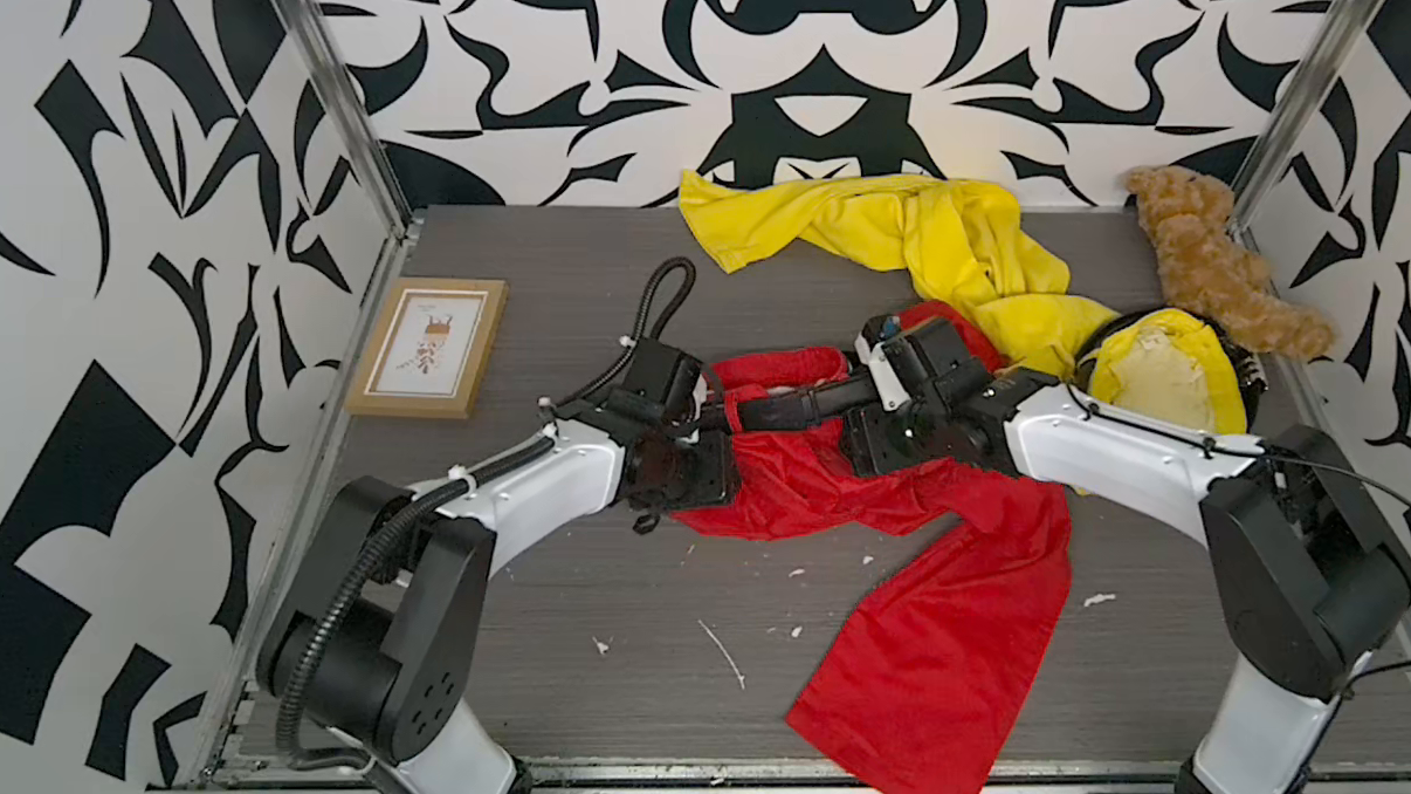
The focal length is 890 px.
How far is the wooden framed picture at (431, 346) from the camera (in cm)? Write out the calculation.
Actual size ≈ 15.9 cm
Opposite edges: (370, 329), (492, 364)
Apparent size = √((492 − 370)² + (364 − 329)²) = 127 px
Distance = focal length × actual size ÷ apparent size = 890 × 15.9 ÷ 127 = 111.4 cm
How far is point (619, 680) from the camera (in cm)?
85.2
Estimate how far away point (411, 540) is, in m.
0.501
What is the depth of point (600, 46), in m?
1.069
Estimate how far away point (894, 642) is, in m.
0.863
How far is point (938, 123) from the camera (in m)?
1.156
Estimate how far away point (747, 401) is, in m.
0.892
